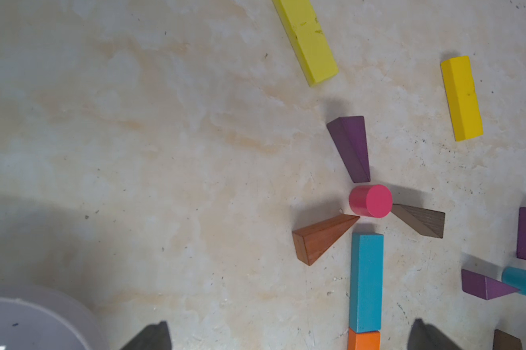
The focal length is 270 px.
Q: If a robot misplaced the yellow bar at [295, 10] onto the blue cylinder at [521, 279]'s location, which direction in the image fixes it, right or left?
A: Left
Q: With left and right reversed by mistake, which of the yellow bar at [295, 10] or the blue cylinder at [521, 279] would be picked as 'the one on the left'?
A: The blue cylinder
Q: If you stood beside the camera facing the same way as the lens, which side is the pink cylinder at [369, 198] on, right or left?
A: Right
